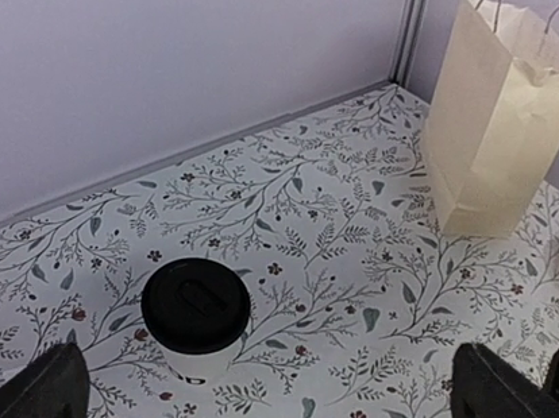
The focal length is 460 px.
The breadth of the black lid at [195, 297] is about 0.09 m.
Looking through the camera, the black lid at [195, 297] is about 0.35 m away.
